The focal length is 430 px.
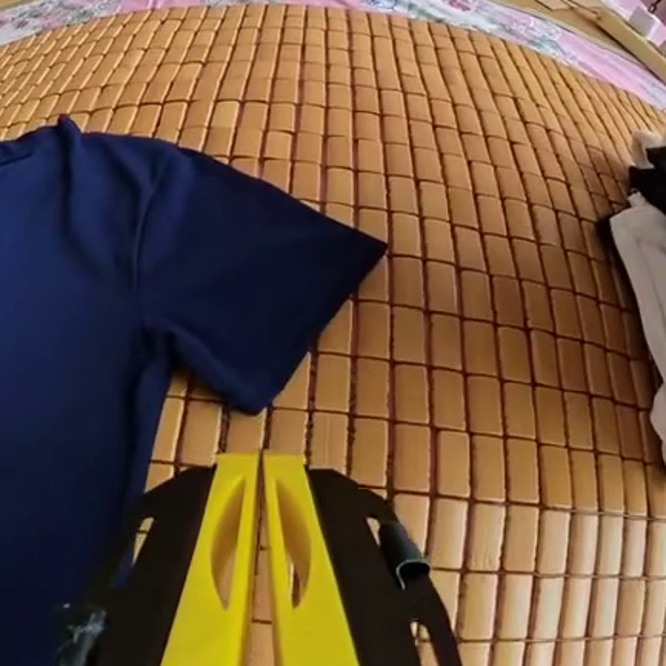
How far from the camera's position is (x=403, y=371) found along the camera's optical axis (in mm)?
296

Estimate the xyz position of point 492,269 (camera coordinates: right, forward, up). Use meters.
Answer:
(0.129, 0.347, 0.055)

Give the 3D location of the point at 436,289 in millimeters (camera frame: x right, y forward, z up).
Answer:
(77, 330, 34)

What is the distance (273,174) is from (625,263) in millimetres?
309

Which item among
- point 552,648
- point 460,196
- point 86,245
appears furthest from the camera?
point 460,196

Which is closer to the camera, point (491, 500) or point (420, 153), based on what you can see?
point (491, 500)

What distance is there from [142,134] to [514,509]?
17.73 inches

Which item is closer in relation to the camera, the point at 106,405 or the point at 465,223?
the point at 106,405

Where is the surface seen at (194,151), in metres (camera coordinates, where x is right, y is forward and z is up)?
(-0.115, 0.365, 0.166)

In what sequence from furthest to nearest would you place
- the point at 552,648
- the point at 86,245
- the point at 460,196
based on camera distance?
the point at 460,196
the point at 86,245
the point at 552,648

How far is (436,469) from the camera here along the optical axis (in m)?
0.266

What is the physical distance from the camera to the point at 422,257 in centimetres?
34.5

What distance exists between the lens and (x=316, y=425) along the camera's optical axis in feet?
0.884

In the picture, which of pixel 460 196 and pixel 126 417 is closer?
pixel 126 417

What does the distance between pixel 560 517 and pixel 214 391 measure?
251mm

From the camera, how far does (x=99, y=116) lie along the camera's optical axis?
0.400 m

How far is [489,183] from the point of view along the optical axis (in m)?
0.393

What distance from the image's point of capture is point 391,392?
289mm

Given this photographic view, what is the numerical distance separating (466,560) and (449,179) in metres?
0.316

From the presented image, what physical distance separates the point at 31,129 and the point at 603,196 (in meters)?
0.604

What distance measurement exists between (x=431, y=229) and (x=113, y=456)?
295 mm

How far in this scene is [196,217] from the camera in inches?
13.00

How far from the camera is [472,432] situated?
28.1 centimetres
